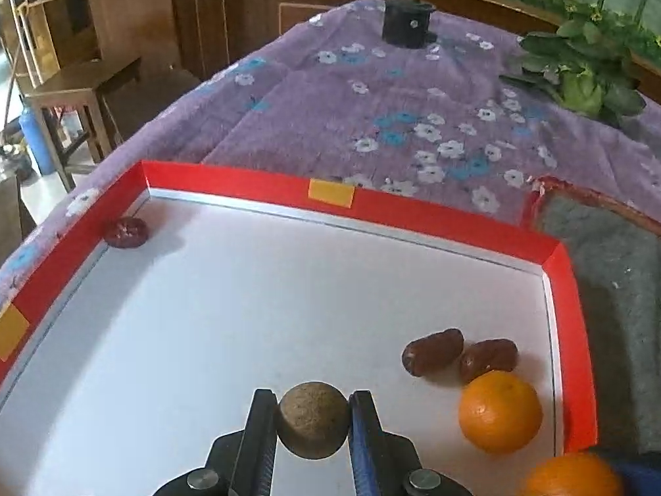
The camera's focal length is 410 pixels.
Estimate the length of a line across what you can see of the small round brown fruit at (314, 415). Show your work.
Actual size ≈ 2.2 cm
Opposite edges: (309, 458), (318, 381)
Size in pixels = √((318 − 309)² + (458 − 381)²) = 78 px
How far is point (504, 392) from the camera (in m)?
0.132
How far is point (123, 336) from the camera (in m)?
0.175
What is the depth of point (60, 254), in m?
0.181
